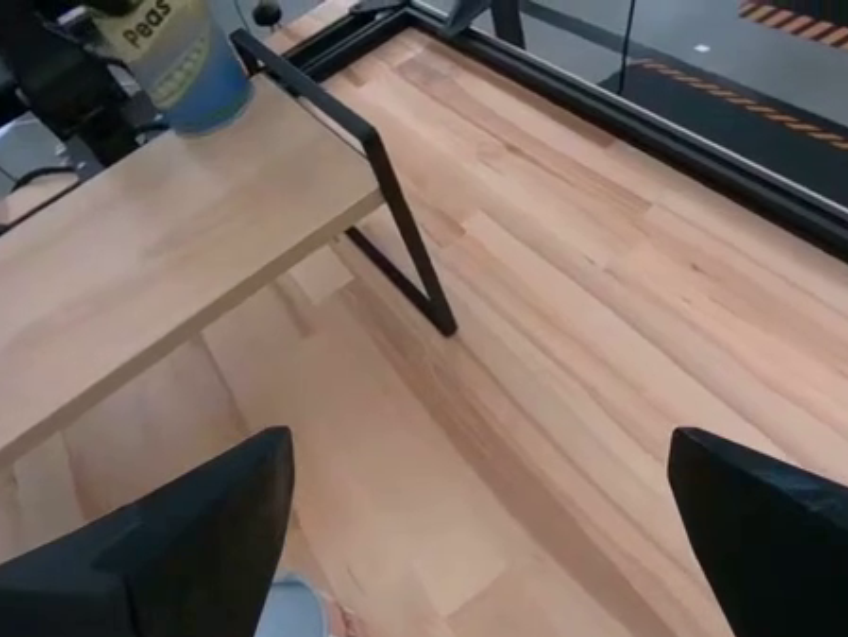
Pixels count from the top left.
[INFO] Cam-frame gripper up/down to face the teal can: Up
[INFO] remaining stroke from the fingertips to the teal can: 32 cm
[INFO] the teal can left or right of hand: Left
